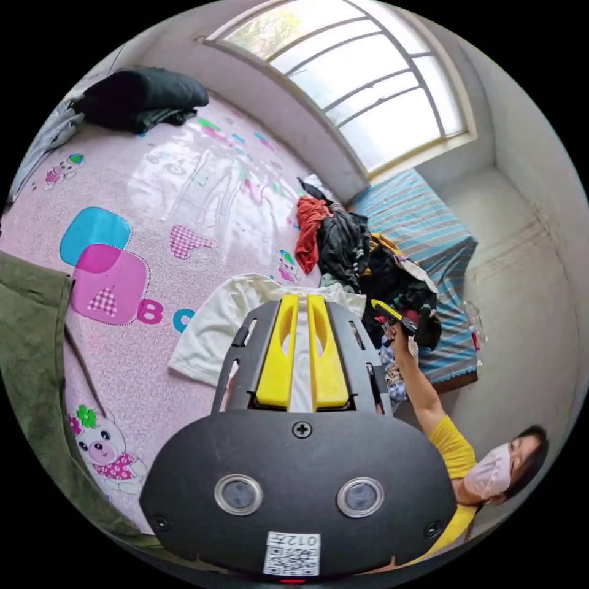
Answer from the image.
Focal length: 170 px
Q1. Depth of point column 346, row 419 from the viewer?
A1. 0.050 meters

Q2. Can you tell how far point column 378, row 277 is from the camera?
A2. 1.220 meters

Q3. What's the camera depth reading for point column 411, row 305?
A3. 1.175 meters

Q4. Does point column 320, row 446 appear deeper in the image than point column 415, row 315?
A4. nope

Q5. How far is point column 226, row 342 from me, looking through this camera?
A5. 0.352 meters

